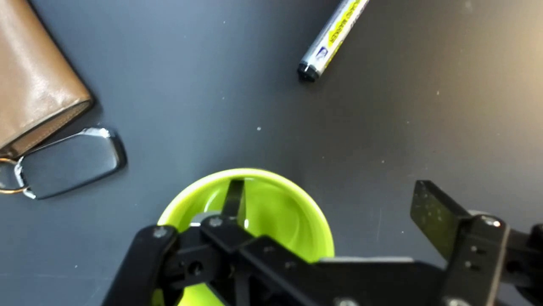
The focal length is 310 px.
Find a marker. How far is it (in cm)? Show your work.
Pixel: (317, 58)
Endpoints: (321, 30), (341, 44)
Size in pixels = √((341 - 321)² + (44 - 30)²) = 24 px
Real size ≈ 1.7 cm
Distance from the camera = focal length · real size / size in pixels = 310 · 1.7 / 24 = 22.0 cm
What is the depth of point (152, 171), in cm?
23.9
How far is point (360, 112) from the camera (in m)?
0.25
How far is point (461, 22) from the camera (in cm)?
25.0
